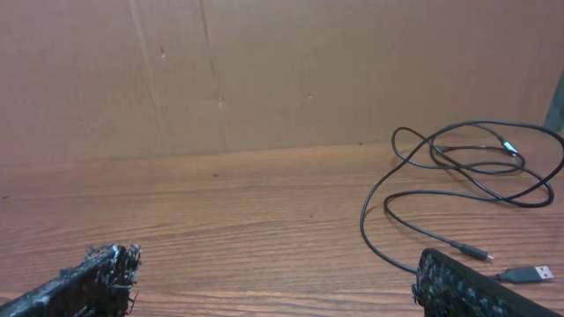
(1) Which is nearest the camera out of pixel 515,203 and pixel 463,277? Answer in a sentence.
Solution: Of pixel 515,203 and pixel 463,277, the lower depth value goes to pixel 463,277.
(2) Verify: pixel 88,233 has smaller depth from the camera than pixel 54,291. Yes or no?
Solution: No.
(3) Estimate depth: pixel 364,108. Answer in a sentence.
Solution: The distance between the lens and pixel 364,108 is 59.7 cm.
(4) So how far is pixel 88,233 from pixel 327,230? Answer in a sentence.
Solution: Between pixel 88,233 and pixel 327,230, the distance is 35.5 cm.
